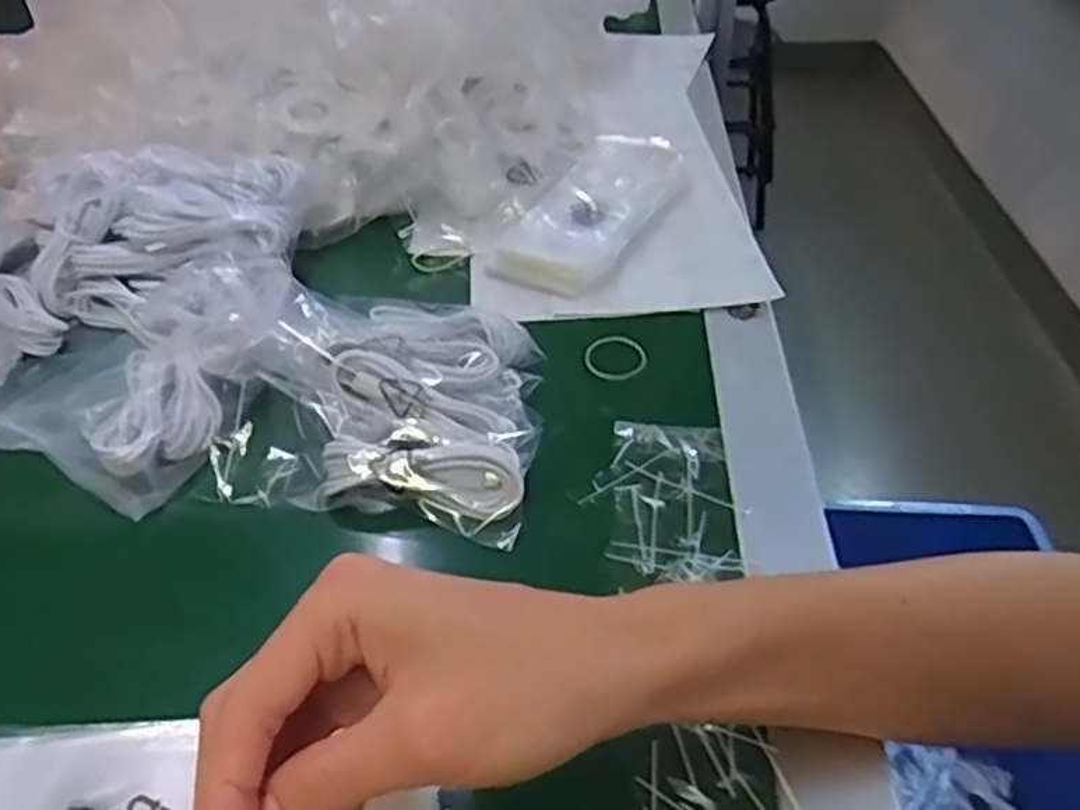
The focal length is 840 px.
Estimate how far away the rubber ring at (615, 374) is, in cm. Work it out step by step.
Edges: (582, 358), (648, 358)
True span ≈ 3.7 cm
Span in pixels = 648 − 582 = 66 px
Distance = focal length × true span ÷ span in pixels = 840 × 3.7 ÷ 66 = 47.1 cm
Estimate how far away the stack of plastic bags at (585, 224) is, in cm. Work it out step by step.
Edges: (521, 283), (667, 140)
True span ≈ 14.3 cm
Span in pixels = √((667 − 521)² + (283 − 140)²) = 204 px
Distance = focal length × true span ÷ span in pixels = 840 × 14.3 ÷ 204 = 58.9 cm
